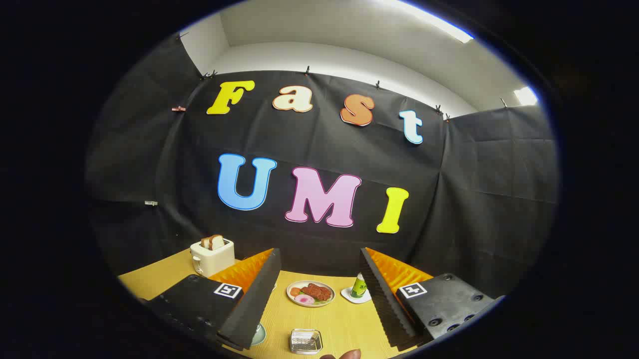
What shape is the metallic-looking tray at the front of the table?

Rectangular with rounded corners

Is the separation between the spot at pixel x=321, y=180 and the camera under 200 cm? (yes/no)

Yes

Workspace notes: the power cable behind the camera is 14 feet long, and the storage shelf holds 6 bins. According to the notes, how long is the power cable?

The power cable is 14 feet long.

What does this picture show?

A fisheye view of a gripper with two jaws over a wooden table holding a plate of food and other items, with colourful letters on a black cloth behind it.

